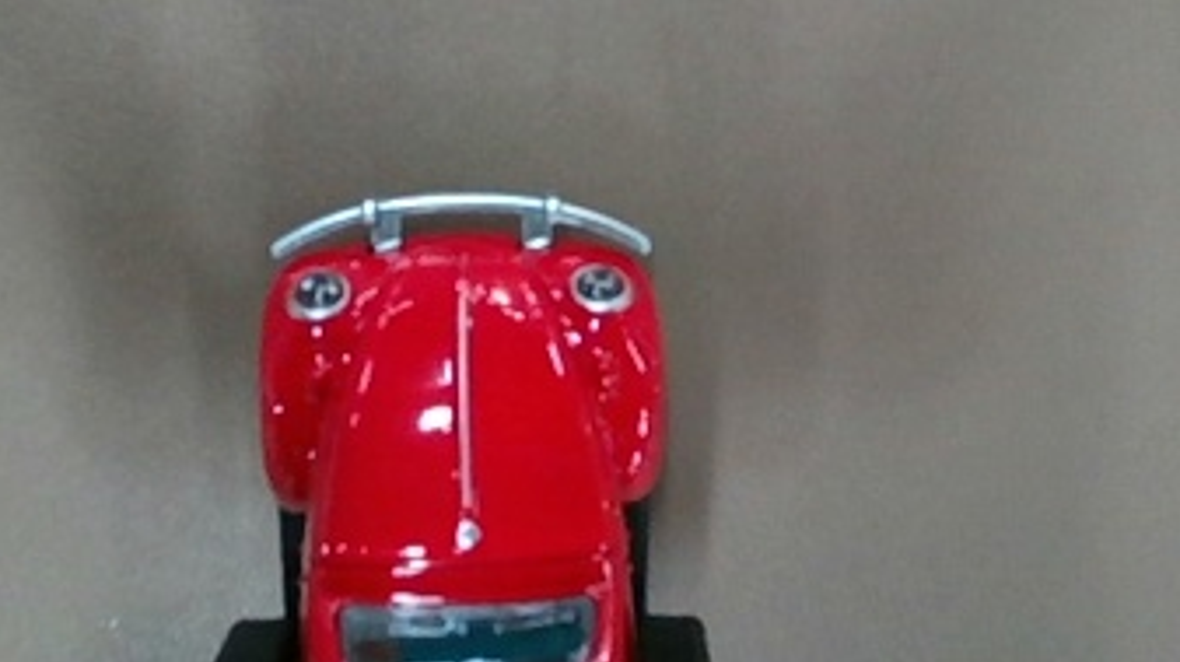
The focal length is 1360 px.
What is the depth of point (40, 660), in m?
0.168
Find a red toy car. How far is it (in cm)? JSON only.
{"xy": [460, 373], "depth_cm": 13.4}
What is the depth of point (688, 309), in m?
0.168
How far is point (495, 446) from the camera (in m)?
0.133
